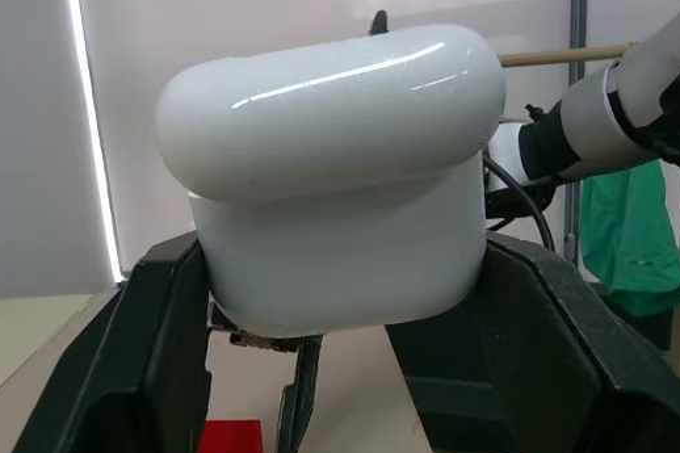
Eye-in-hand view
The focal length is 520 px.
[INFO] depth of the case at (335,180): 76 mm
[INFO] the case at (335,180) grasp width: 48 mm
